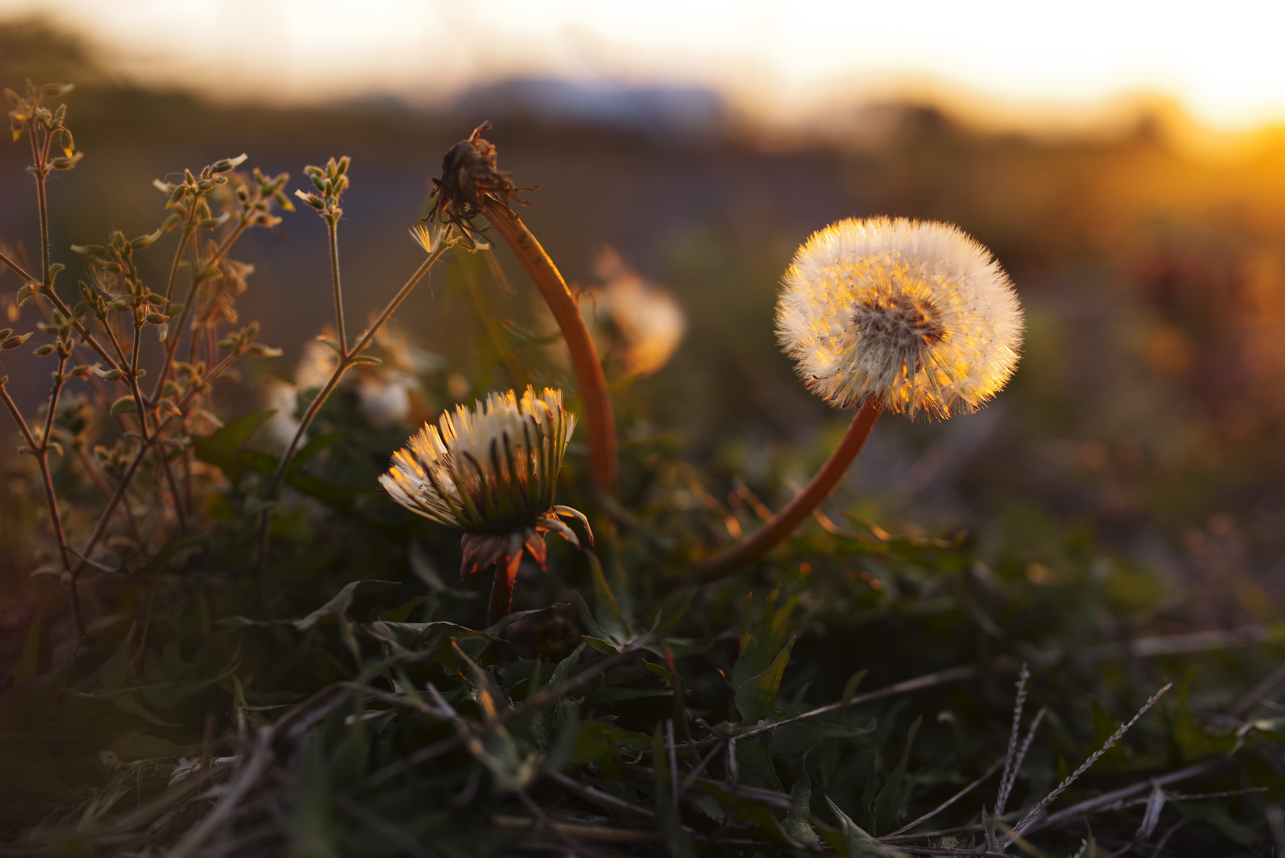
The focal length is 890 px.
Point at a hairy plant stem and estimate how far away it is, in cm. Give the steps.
Pixel: (58, 378)
Endpoints: (35, 120), (77, 633)
Size in the image = √((77 − 35)² + (633 − 120)²) = 515 px
True size ≈ 7.4 cm
Distance from the camera = focal length × true size / size in the image = 890 × 7.4 / 515 = 12.8 cm
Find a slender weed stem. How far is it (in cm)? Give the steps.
Pixel: (334, 382)
Endpoints: (260, 565), (442, 243)
Size in the image = √((442 − 260)² + (565 − 243)²) = 370 px
True size ≈ 5.6 cm
Distance from the camera = focal length × true size / size in the image = 890 × 5.6 / 370 = 13.5 cm
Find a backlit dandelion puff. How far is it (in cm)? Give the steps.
Pixel: (888, 338)
Endpoints: (713, 578), (963, 233)
Size in the image = √((963 − 713)² + (578 − 233)²) = 426 px
True size ≈ 6.4 cm
Distance from the camera = focal length × true size / size in the image = 890 × 6.4 / 426 = 13.4 cm
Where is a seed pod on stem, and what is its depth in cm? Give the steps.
Pixel: (491, 202)
Endpoints: (458, 143), (614, 483)
Size in the image = √((614 − 458)² + (483 − 143)²) = 374 px
True size ≈ 5.7 cm
Distance from the camera = focal length × true size / size in the image = 890 × 5.7 / 374 = 13.6 cm
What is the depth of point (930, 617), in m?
0.191
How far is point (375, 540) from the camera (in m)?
0.171
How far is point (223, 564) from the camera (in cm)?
15.6
